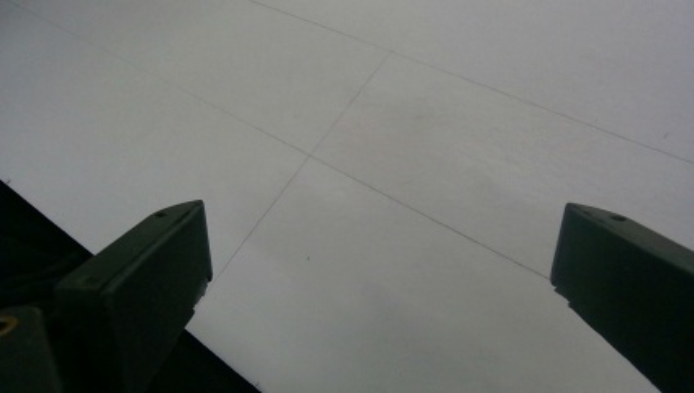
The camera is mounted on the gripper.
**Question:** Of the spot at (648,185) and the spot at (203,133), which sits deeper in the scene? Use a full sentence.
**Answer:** In terms of distance to the camera, between the spot at (648,185) and the spot at (203,133) the larger belongs to the spot at (203,133).

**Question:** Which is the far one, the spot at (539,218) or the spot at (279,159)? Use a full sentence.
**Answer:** Of the spot at (539,218) and the spot at (279,159), the one farther from the camera is the spot at (279,159).

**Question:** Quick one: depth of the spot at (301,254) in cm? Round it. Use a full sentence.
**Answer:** The spot at (301,254) has a depth from the camera of 18 cm.

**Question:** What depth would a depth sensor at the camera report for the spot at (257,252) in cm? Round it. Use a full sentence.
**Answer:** Judging by eye, the spot at (257,252) is 18 cm from the camera.

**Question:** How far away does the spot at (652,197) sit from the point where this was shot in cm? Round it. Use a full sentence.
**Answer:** The spot at (652,197) has a depth from the camera of 17 cm.

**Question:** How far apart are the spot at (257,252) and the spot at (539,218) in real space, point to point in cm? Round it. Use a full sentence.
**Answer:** Measured point to point, the spot at (257,252) and the spot at (539,218) are 14 cm apart.

